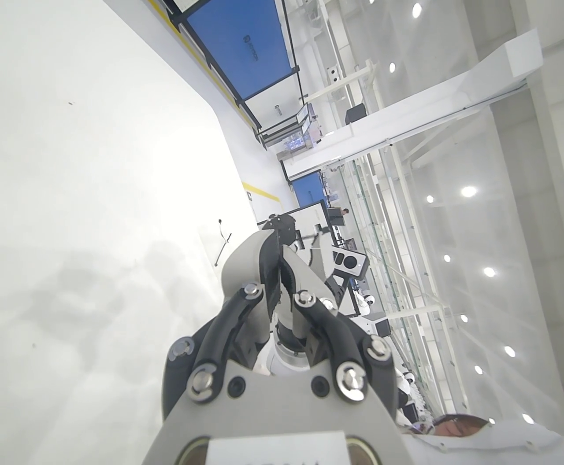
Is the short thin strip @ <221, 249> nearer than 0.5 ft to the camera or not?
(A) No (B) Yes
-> A
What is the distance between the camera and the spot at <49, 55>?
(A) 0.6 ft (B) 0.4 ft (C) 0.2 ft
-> A
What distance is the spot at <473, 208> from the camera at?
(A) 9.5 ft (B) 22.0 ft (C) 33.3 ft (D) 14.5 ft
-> A
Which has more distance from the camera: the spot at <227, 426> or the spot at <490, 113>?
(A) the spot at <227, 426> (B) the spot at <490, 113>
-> B
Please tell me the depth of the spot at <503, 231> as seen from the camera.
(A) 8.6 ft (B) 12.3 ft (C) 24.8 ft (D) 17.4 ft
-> A
